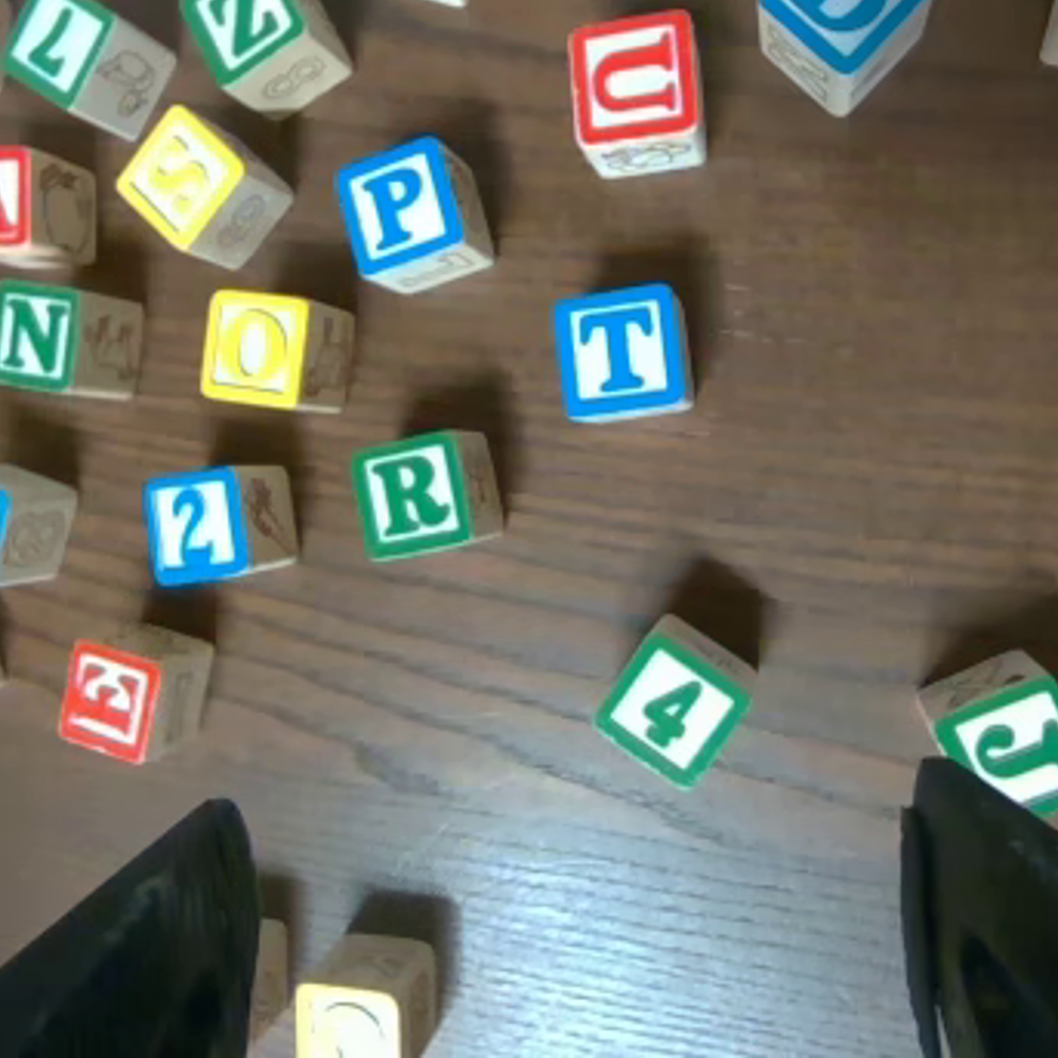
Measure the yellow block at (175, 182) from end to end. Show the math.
Actual size ≈ 3.1 cm
Opposite edges: (149, 218), (215, 129)
Size in pixels = √((215 - 149)² + (218 - 129)²) = 111 px
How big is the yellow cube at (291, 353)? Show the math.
Actual size ≈ 3.9 cm
Opposite edges: (208, 343), (349, 360)
Size in pixels = √((349 - 208)² + (360 - 343)²) = 142 px
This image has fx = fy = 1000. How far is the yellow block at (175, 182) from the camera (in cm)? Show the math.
Depth = focal length · actual size / size in pixels = 1000 · 3.1 / 111 = 27.9 cm
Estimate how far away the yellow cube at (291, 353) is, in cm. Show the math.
Depth = focal length · actual size / size in pixels = 1000 · 3.9 / 142 = 27.5 cm
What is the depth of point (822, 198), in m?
0.265
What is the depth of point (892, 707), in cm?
26.5
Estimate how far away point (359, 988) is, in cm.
27.2
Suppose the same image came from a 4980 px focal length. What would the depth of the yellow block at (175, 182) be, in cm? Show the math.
Depth = focal length · actual size / size in pixels = 4980 · 3.1 / 111 = 139.1 cm
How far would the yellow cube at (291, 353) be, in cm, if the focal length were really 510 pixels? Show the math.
Depth = focal length · actual size / size in pixels = 510 · 3.9 / 142 = 14.0 cm
